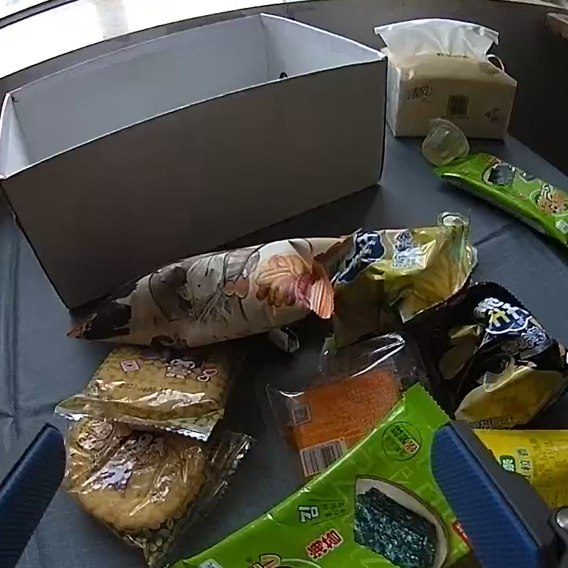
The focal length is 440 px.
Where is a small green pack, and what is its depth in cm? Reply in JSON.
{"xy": [512, 194], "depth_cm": 32.9}
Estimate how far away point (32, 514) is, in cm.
8.6
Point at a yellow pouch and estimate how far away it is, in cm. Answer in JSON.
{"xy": [562, 468], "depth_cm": 17.6}
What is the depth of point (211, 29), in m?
0.409
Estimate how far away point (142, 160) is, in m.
0.267
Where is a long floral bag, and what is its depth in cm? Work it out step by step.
Pixel: (216, 288)
Opposite edges: (205, 254), (205, 346)
Span in pixels = 346 − 254 = 92 px
True span ≈ 4.9 cm
Depth = focal length × true span / span in pixels = 440 × 4.9 / 92 = 23.4 cm
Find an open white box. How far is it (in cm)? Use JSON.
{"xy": [187, 121], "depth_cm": 26.3}
